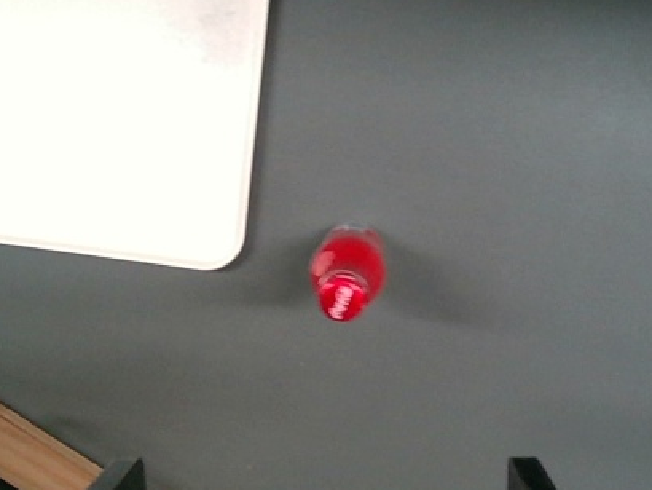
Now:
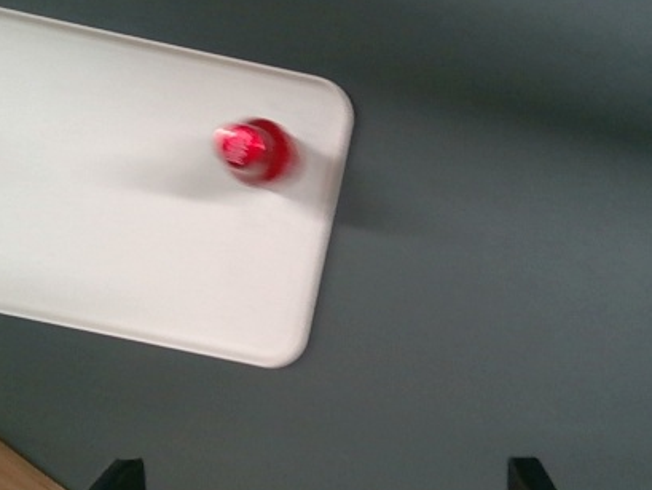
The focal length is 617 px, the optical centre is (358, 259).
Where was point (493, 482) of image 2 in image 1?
[461, 380]
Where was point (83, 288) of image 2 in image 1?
[7, 200]
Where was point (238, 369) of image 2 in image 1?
[178, 276]
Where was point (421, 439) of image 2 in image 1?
[380, 338]
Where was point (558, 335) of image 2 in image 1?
[521, 216]
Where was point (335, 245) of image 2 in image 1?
[268, 133]
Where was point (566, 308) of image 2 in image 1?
[528, 185]
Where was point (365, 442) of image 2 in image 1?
[320, 345]
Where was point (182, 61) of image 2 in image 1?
out of view
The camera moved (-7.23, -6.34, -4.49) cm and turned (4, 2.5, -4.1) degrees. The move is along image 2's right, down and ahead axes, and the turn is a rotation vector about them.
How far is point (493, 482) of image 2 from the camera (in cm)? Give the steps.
Match in image 1: (461, 380)
Lens distortion: small
Corrected for the turn = (461, 380) rotated by (-4, -2.5, 4.1) degrees = (424, 431)
Shift in x = 424 - 493 = -69 px
Pixels from centre = 424 - 358 = 66 px
Depth = (focal length * move right - pixels from centre * move ahead) / shift = (617 * (-7.23) - 66 * (-4.49)) / (-69) = (-4460.91 - (-296.34)) / (-69) = -4164.57 / (-69) = 60.4 cm
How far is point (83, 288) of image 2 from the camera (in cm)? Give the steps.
Match in image 1: (7, 200)
Lens distortion: small
Corrected for the turn = (7, 200) rotated by (-4, -2.5, 4.1) degrees = (-24, 216)
Shift in x = -24 - 83 = -107 px
Pixels from centre = -24 - 358 = -382 px
Depth = (focal length * move right - pixels from centre * move ahead) / shift = (617 * (-7.23) - (-382) * (-4.49)) / (-107) = (-4460.91 - 1715.18) / (-107) = -6176.09 / (-107) = 57.7 cm
